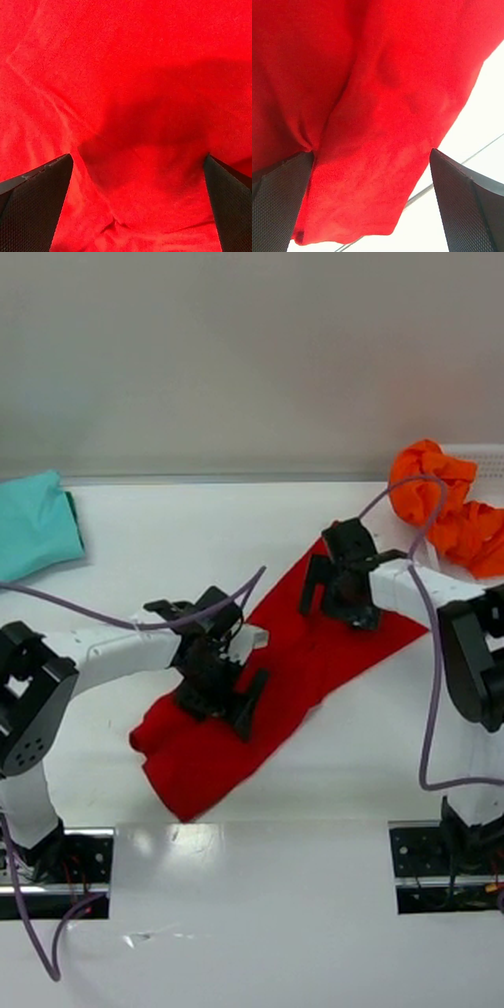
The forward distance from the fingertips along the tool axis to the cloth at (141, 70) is 3.0 cm.
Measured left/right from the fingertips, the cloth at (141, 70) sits 0.3 cm to the right.
